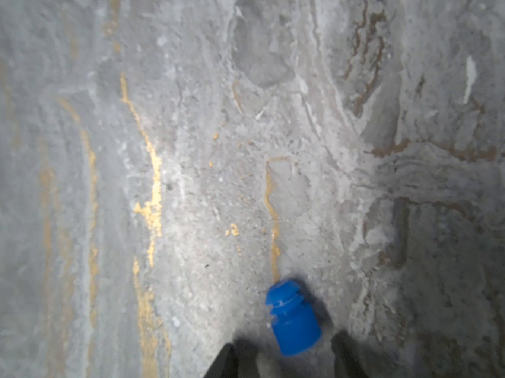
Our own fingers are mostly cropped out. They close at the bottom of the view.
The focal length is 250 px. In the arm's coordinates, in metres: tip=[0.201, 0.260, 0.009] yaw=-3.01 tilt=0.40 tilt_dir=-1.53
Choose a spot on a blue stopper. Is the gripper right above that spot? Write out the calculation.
Blue stopper: pixel (295, 326)
Where the gripper would land: (289, 356)
Offset right in the image ≈ 0.002 m
Offset up in the image ≈ 0.016 m
Image right, in the arm's axes = (cos(yaw), sin(yaw)) = (cos(-3.01), sin(-3.01)) = (-0.991, -0.131)
Image up, in the arm's axes = (-sin(yaw), cos(yaw)) = (0.131, -0.991)
Move = offset right × image right + offset up × image up = 0.002 × (-0.991, -0.131) + 0.016 × (0.131, -0.991) = (0.000, -0.016) m
Target = tip + move = (0.201, 0.260) + (0.000, -0.016) = (0.201, 0.244) m
Distance to move = √(0.000² + (-0.016)²) = 0.016 m
Lined up (within 0.02 m)? 0.016 < 0.02, so yes
